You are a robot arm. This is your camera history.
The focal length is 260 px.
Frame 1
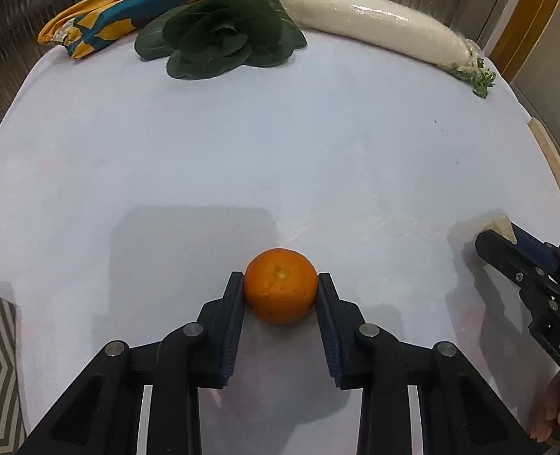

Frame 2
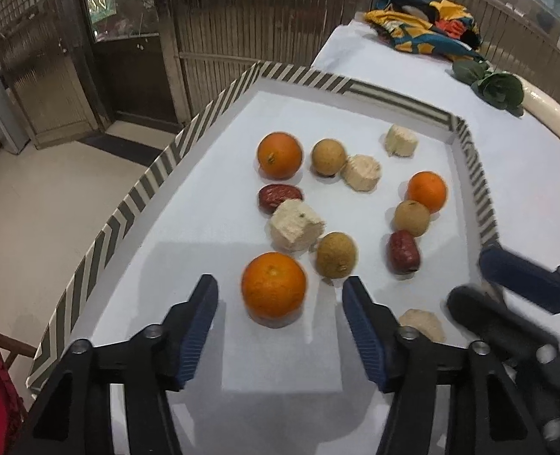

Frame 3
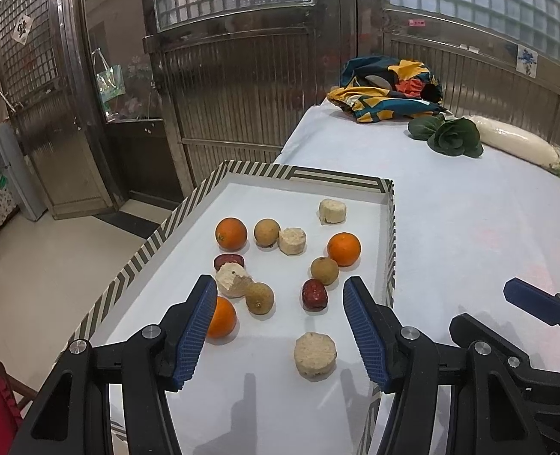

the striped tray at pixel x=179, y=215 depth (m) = 0.279
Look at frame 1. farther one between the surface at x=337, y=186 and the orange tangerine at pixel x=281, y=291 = surface at x=337, y=186
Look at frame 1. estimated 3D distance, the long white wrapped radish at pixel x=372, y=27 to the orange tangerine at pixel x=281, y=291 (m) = 0.320
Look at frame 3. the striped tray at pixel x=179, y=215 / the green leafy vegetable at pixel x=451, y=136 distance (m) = 0.512
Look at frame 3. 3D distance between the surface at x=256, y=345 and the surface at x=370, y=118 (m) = 0.518
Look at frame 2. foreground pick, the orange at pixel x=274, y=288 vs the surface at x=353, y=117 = orange at pixel x=274, y=288
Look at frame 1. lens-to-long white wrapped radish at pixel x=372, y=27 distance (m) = 0.238
